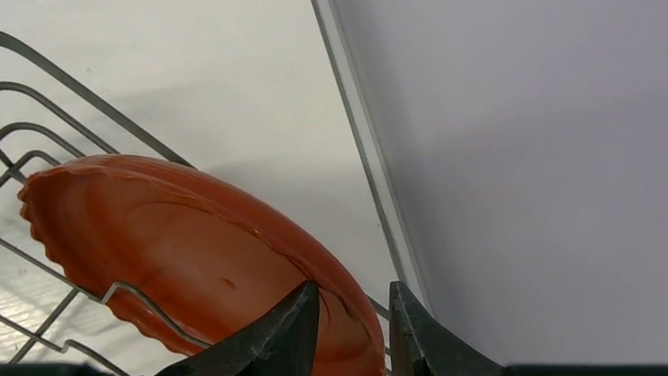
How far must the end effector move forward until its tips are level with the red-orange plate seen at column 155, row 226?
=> ~4.4cm
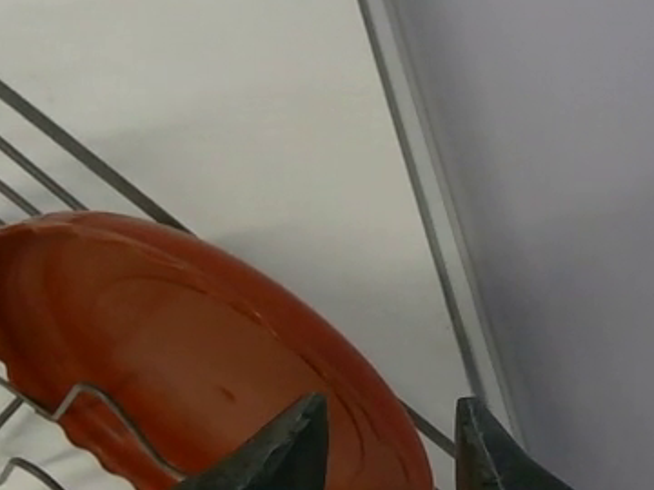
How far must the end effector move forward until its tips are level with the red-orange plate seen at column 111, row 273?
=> ~7.5cm
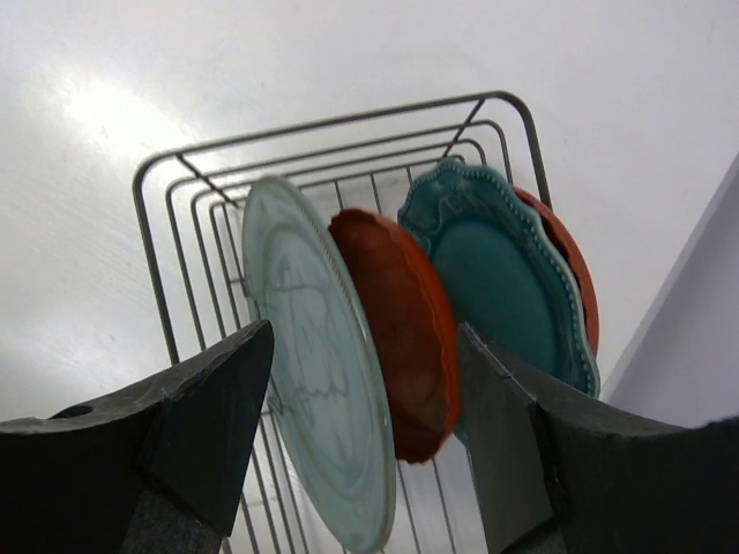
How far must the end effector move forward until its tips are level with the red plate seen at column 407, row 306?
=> ~9.6cm
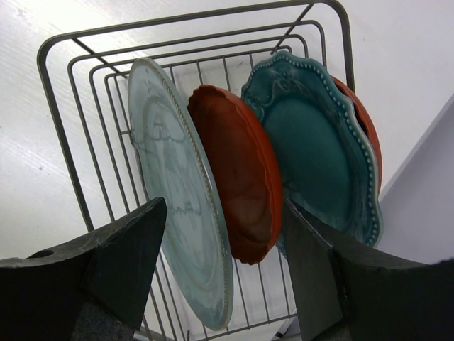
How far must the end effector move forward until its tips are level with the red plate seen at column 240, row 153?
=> ~10.0cm
